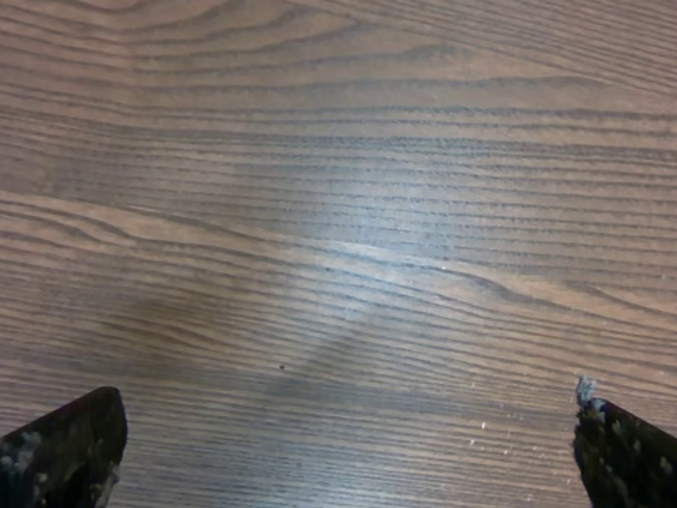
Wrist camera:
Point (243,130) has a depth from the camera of 23.9 cm.
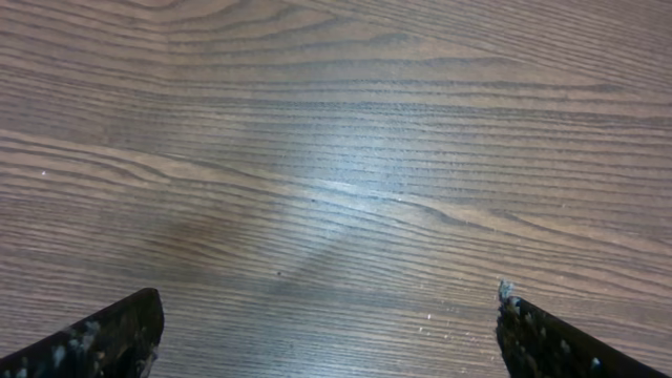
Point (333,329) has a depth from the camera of 23.7 cm.
